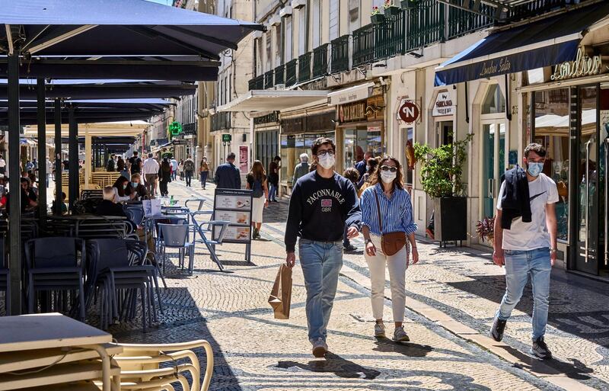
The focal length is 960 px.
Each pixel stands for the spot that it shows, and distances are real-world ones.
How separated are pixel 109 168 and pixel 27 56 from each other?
93.7 feet

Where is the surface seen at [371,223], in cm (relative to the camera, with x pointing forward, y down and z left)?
(888, 26, -62)

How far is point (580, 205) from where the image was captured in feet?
44.6

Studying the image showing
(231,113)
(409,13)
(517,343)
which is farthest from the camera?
(231,113)

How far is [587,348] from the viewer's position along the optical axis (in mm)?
8430

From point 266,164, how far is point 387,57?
2074 cm

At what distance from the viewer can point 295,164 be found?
113 feet

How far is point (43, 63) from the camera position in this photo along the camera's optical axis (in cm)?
1003

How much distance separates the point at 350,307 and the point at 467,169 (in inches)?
319

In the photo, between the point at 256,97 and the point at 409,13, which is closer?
the point at 409,13

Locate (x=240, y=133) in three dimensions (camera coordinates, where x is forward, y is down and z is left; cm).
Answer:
(5603, -366, 377)

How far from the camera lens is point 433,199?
679 inches

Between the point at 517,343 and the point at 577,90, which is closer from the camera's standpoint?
the point at 517,343

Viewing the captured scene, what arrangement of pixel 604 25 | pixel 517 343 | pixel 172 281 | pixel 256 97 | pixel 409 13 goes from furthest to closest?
pixel 256 97 → pixel 409 13 → pixel 172 281 → pixel 604 25 → pixel 517 343

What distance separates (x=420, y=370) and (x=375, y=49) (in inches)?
629

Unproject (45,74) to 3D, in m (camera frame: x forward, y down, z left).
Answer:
(10.23, -1.29, 2.77)

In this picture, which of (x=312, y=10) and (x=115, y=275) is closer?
(x=115, y=275)

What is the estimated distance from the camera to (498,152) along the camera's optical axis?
1700 centimetres

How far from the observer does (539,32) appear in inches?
513

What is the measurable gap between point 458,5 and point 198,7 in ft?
204

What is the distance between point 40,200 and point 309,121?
20.7 m

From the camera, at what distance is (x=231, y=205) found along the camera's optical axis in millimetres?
16062

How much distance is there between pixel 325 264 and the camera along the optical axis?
809cm
